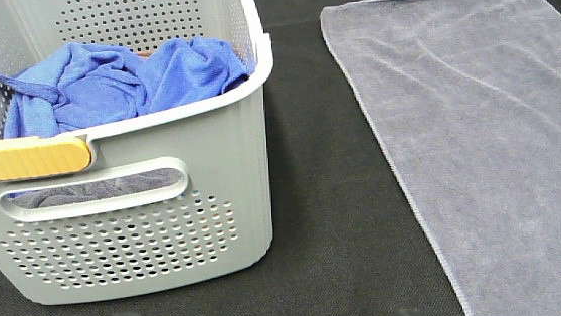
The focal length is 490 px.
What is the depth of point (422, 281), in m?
0.42
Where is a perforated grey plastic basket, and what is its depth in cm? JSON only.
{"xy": [198, 228], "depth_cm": 37.9}
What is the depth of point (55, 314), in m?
0.43
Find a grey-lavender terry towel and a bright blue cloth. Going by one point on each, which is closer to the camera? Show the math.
Grey-lavender terry towel: at (471, 85), depth ≈ 58.6 cm
Bright blue cloth: at (90, 85), depth ≈ 49.8 cm
Compare the depths: 49.8 < 58.6
Closer to the camera: bright blue cloth
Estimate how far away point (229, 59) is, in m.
0.53
